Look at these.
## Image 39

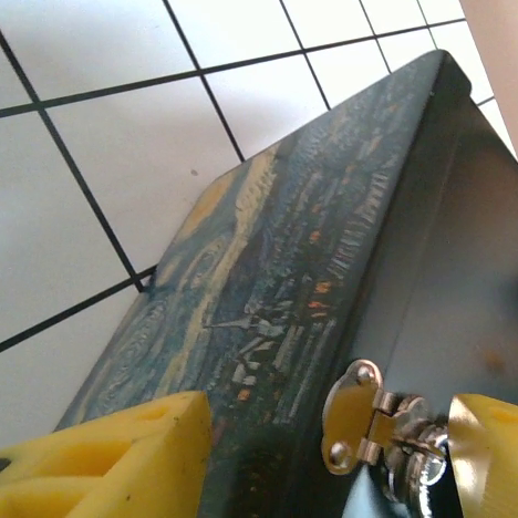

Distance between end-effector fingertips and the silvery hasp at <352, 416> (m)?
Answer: 0.006 meters
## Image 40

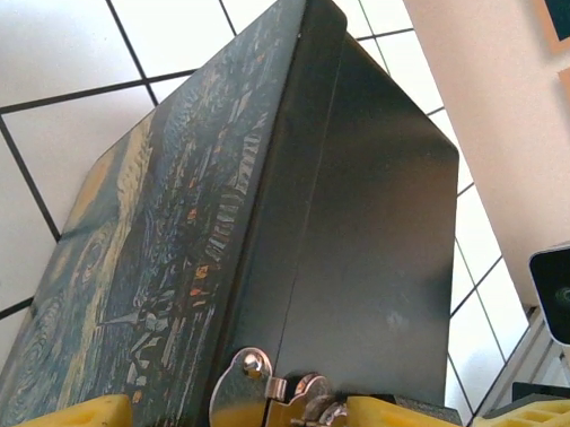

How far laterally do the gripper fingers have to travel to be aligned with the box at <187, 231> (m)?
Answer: Left: 0.013 meters
